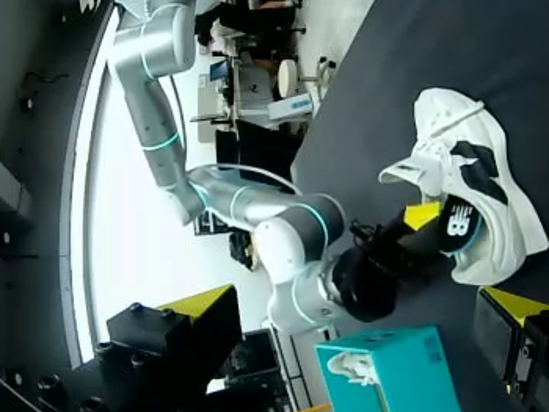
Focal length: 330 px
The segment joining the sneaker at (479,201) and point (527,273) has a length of 0.134 m.
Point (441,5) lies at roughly 0.401 m from the camera.
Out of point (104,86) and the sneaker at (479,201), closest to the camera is the sneaker at (479,201).
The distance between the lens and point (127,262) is 3.254 m.
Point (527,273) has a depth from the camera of 0.323 m.
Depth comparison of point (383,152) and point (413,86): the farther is point (383,152).
